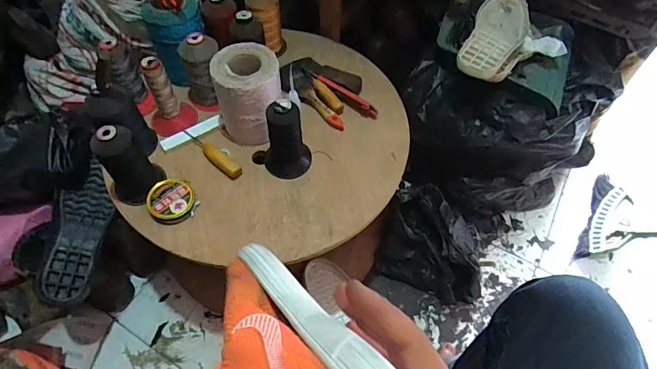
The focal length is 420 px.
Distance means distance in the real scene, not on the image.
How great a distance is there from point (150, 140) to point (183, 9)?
0.737 feet

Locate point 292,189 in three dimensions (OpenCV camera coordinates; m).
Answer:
(-0.059, 0.008, 0.675)

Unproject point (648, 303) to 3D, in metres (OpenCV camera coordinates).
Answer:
(0.711, 0.265, 0.924)

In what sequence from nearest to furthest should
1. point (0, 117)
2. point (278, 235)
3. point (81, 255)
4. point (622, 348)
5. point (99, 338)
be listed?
point (622, 348) → point (278, 235) → point (81, 255) → point (99, 338) → point (0, 117)

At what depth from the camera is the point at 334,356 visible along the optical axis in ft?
0.755

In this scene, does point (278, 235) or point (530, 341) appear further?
point (278, 235)

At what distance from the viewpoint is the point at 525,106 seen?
77.5cm

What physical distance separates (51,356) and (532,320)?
86.6 centimetres

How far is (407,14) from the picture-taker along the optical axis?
995mm

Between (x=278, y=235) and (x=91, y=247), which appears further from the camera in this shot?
(x=91, y=247)

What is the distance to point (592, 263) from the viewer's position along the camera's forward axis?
3.128 ft

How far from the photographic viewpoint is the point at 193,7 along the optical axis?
2.327ft

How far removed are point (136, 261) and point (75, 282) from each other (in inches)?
7.51

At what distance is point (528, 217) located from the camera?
1013 millimetres

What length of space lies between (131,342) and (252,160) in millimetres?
482

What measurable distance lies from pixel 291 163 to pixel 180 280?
0.440m

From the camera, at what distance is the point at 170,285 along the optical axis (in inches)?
36.04

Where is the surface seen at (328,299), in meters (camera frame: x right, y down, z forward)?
(-0.001, 0.240, 0.865)

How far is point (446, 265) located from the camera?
2.733 feet

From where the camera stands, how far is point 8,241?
81.5 centimetres

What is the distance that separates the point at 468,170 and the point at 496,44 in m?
0.304

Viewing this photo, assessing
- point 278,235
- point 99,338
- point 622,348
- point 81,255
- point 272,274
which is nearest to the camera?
point 272,274

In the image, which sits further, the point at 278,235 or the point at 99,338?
the point at 99,338
